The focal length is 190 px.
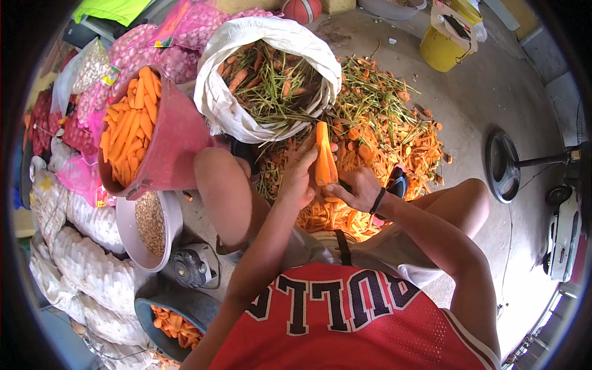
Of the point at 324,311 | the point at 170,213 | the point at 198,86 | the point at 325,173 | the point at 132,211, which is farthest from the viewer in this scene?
the point at 132,211

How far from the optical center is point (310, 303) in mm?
288

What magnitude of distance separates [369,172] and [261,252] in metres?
0.258

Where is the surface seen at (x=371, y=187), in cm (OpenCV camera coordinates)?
(12.8, -0.6, 34.5)

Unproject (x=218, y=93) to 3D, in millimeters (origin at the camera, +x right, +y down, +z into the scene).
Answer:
(-281, -320, 523)

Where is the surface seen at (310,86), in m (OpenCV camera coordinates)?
(0.023, -0.378, 0.617)

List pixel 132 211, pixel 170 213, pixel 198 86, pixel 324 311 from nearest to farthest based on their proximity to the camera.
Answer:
pixel 324 311
pixel 198 86
pixel 170 213
pixel 132 211

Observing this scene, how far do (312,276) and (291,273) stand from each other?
0.136ft

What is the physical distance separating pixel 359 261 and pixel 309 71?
0.648 metres

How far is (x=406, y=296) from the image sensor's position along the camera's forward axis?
0.225 m

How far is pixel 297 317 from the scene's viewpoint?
25.7 centimetres

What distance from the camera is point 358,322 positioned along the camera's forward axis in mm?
226

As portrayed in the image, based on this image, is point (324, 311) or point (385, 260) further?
point (385, 260)

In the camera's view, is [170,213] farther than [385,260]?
Yes

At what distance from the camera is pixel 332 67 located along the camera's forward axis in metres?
0.496

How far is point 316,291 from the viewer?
1.026 feet

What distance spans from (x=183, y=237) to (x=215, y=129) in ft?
2.188

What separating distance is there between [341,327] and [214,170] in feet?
1.235

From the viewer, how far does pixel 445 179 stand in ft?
2.698

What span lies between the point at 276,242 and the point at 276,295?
0.334 feet

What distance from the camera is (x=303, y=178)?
341mm

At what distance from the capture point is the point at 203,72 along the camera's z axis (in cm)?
43.5

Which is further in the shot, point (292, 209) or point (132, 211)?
point (132, 211)
